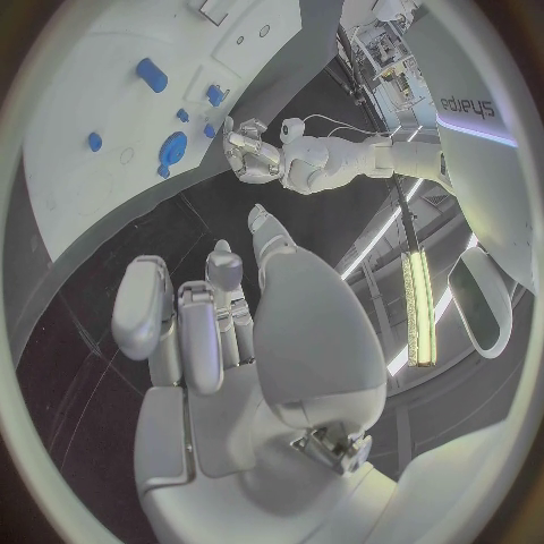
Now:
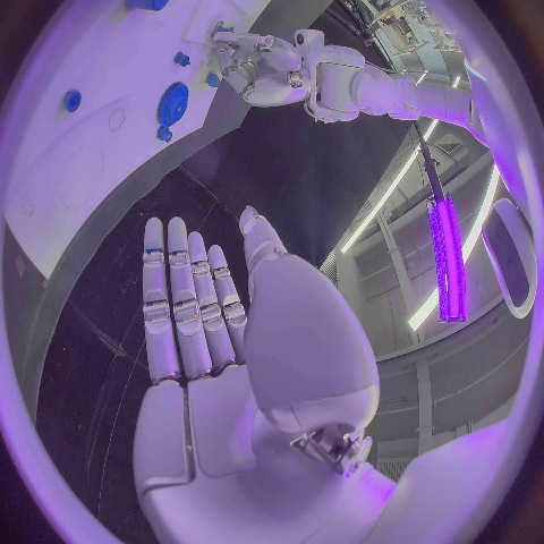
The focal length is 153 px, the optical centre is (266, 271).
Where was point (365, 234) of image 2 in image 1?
[350, 279]
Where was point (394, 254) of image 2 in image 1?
[377, 301]
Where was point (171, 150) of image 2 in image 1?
[169, 182]
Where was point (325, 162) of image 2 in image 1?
[312, 209]
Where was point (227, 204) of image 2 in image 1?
[216, 235]
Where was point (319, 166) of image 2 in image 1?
[306, 212]
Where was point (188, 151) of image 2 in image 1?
[184, 184]
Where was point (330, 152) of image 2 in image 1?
[317, 200]
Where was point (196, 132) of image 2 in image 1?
[192, 170]
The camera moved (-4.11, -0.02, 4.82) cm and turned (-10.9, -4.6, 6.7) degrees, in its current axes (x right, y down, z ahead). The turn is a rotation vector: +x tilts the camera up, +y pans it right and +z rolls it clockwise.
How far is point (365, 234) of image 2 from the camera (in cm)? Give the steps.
Match in image 1: (350, 279)
Lens distortion: too large to triangulate
Depth ≈ 241.8 cm
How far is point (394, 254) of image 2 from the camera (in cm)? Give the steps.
Match in image 1: (377, 301)
Lens distortion: too large to triangulate
Depth ≈ 188.6 cm
